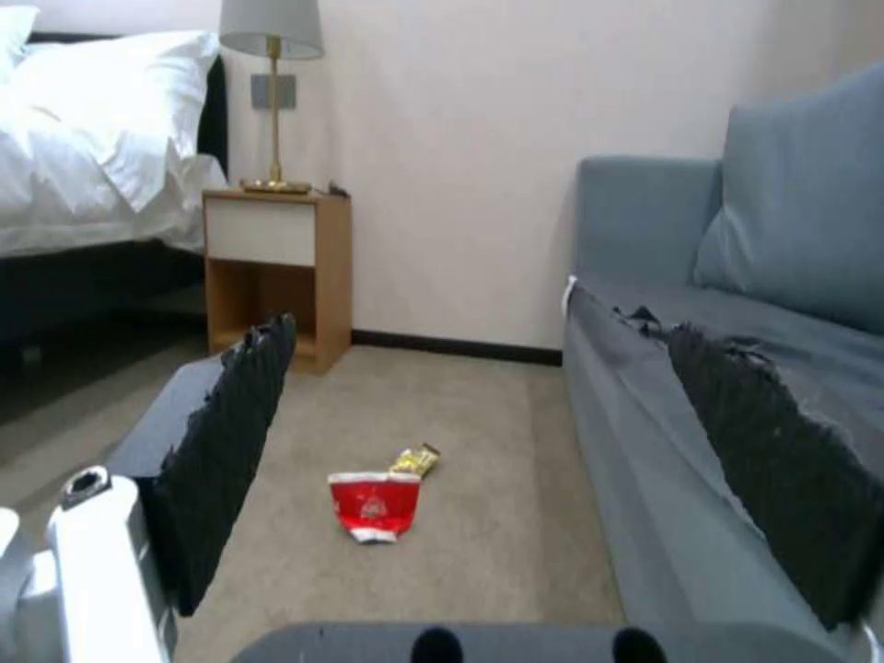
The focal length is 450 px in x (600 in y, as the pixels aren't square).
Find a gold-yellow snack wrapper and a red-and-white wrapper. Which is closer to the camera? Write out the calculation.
Gold-yellow snack wrapper: pixel (428, 459), depth: about 103.1 cm
Red-and-white wrapper: pixel (376, 503), depth: about 83.4 cm
Comparison: 83.4 < 103.1
Closer: red-and-white wrapper
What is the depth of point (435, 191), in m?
1.678
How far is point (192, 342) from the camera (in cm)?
169.2
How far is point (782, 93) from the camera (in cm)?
144.8
